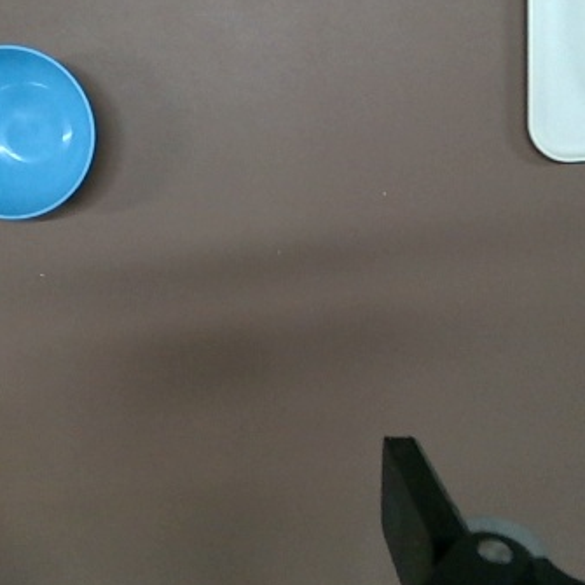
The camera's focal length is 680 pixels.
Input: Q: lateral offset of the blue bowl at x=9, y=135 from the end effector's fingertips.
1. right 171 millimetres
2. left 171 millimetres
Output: 2
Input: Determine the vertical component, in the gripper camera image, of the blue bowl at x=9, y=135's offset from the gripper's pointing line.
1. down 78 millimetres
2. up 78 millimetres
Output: 2
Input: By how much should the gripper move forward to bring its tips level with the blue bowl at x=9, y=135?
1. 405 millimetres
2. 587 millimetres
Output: 1
